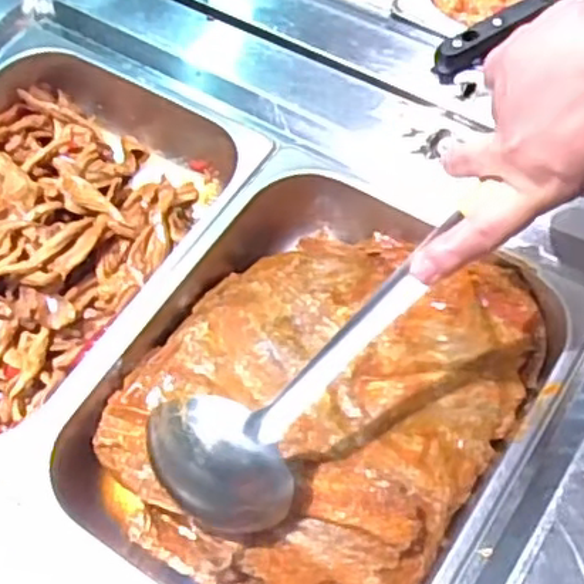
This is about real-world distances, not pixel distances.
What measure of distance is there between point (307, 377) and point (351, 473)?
0.259ft

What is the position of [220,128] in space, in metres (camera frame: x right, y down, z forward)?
(-0.056, -0.130, 0.647)

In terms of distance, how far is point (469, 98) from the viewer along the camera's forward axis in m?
0.626

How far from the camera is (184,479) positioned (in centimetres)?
47.1

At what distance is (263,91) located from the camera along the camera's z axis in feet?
2.116

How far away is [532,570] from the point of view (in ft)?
1.476

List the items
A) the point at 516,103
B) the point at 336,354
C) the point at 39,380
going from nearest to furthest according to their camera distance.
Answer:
the point at 516,103
the point at 336,354
the point at 39,380

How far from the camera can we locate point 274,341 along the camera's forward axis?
55.1 cm

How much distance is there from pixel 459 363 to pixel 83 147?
37.1cm

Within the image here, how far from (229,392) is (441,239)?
183 millimetres

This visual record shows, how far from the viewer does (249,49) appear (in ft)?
2.183

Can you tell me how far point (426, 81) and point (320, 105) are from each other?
87mm

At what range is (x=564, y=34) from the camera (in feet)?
1.202

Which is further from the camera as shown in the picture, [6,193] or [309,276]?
[6,193]

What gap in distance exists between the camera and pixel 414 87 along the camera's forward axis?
642 mm

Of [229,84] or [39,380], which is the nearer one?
[39,380]

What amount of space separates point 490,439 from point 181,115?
35.4cm

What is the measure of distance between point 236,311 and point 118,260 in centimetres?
12.0

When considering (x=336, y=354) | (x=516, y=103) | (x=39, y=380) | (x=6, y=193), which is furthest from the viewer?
(x=6, y=193)

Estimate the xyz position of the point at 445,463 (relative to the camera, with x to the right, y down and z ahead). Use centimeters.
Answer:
(9.6, 10.8, 51.0)

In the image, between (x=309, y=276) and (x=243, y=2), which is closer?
(x=309, y=276)

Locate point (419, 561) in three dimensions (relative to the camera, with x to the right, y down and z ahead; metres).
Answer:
(0.075, 0.158, 0.475)

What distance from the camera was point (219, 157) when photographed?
2.235 feet
